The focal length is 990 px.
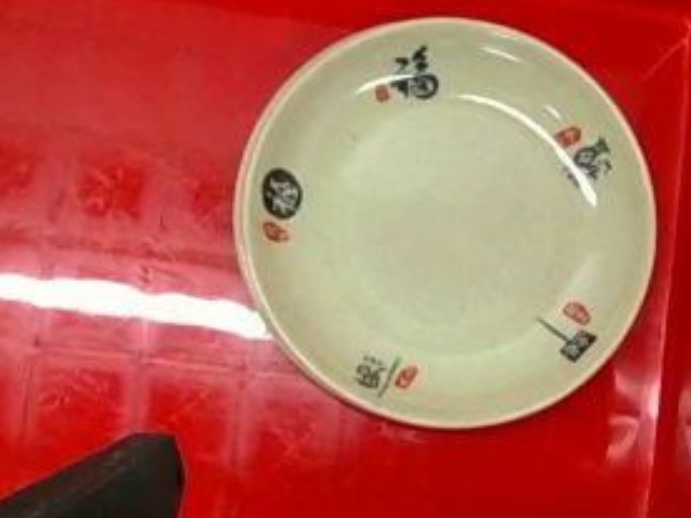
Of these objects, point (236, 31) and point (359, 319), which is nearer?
point (359, 319)

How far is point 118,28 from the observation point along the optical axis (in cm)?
38.8

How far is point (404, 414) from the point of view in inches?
13.64

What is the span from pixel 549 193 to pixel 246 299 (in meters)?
0.12

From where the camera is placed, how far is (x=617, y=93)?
38.8 centimetres

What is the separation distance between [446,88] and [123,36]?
122 millimetres

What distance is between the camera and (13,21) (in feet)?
1.27

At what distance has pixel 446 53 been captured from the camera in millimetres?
371

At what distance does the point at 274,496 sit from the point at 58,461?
77 millimetres

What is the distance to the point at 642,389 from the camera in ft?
1.21

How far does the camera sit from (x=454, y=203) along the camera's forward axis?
1.220ft

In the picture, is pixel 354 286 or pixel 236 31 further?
pixel 236 31

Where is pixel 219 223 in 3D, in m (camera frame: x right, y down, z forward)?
(-0.046, -0.012, 0.376)

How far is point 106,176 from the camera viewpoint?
0.38m

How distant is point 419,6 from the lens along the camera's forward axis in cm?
39.2

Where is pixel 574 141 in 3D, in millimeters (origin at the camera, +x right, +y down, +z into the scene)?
(87, -44, 370)

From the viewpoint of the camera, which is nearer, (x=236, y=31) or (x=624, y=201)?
(x=624, y=201)

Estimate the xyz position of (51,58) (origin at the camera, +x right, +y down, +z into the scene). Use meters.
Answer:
(-0.106, -0.072, 0.386)

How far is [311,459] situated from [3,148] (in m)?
0.16

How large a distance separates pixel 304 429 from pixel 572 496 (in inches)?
4.11

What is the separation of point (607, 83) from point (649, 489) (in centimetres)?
16.0
